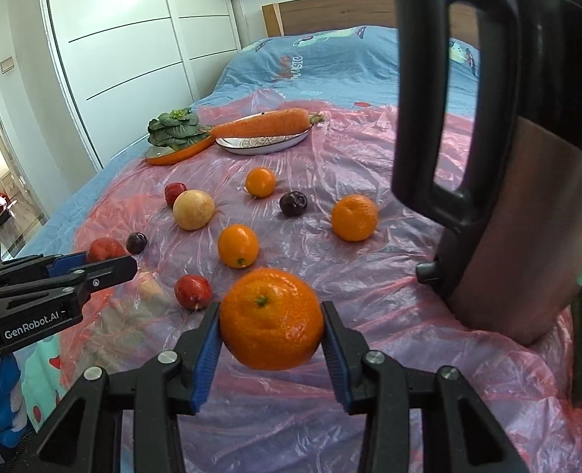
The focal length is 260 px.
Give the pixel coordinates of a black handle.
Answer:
(499, 97)

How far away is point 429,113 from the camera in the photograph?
0.326 feet

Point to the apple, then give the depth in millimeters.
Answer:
(105, 249), 153 millimeters

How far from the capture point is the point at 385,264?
8.32 inches

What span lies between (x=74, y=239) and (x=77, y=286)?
0.30 m

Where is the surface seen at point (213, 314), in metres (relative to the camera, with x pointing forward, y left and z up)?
(0.101, 0.032, -0.032)

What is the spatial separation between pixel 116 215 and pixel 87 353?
8.79 inches

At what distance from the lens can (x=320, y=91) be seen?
2.290 ft

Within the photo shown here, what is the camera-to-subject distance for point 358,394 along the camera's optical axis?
65 millimetres

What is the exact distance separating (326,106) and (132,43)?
1.06 meters

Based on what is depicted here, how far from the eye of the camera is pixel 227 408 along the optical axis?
14.0 centimetres

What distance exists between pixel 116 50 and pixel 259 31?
3.667 ft

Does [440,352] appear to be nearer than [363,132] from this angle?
Yes

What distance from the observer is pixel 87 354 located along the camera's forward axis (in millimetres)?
173

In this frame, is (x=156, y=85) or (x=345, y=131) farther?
(x=156, y=85)

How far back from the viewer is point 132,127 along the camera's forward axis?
0.96 m

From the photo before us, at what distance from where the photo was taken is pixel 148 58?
906mm

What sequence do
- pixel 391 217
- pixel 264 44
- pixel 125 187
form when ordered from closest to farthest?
pixel 391 217 → pixel 125 187 → pixel 264 44

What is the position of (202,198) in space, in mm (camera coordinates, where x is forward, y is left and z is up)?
(289, 103, 44)
